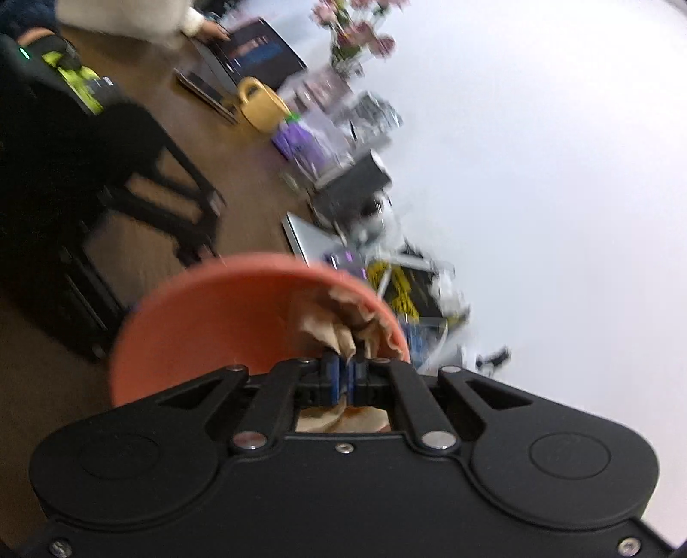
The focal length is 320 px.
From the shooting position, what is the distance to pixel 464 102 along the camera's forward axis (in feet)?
2.508

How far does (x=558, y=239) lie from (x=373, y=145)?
579 mm

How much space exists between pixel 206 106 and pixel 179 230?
0.469 metres

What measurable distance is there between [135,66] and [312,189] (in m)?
0.457

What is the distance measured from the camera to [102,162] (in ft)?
0.450

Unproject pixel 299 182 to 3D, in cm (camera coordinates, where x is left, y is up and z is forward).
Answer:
(9.6, 20.5, 66.0)

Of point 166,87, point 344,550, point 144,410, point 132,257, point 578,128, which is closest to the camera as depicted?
point 344,550

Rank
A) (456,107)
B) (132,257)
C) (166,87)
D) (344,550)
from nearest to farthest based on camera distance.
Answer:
(344,550) < (132,257) < (166,87) < (456,107)

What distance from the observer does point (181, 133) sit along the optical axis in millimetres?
383

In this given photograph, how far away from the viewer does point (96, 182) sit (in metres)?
0.140

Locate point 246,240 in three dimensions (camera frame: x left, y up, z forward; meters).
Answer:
(0.120, 0.047, 0.377)

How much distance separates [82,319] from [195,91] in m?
0.530

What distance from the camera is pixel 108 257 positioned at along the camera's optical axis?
19.4 cm

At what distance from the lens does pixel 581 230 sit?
22.06 inches

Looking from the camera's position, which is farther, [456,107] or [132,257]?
[456,107]

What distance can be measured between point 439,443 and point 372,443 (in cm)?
1.3

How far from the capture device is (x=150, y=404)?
6.1 cm

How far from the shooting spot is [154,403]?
0.062 metres

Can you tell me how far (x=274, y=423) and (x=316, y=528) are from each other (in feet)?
0.092

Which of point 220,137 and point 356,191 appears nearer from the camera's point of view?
point 220,137

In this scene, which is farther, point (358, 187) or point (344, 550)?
point (358, 187)

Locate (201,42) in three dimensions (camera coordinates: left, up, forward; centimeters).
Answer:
(45.7, 75.1, 73.8)

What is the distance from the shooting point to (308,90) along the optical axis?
0.894m
